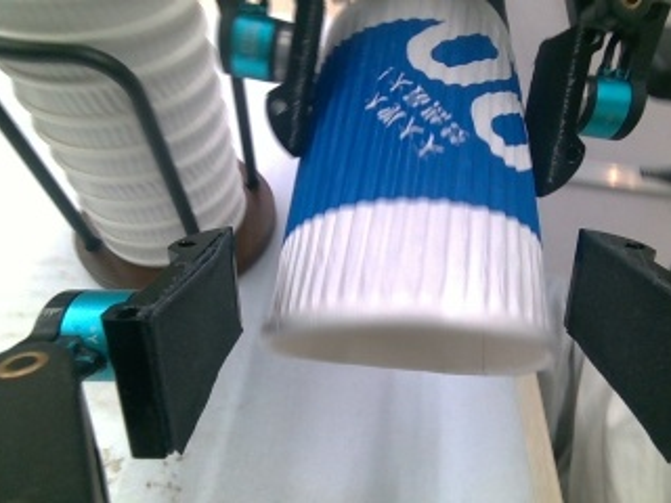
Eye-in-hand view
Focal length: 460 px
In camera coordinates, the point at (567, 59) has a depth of 110 millimeters.
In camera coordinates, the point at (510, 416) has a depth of 198 millimeters.
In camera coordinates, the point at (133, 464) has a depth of 189 millimeters.
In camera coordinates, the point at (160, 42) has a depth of 163 millimeters.
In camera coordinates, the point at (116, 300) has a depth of 85 millimeters.
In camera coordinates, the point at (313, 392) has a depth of 206 millimeters.
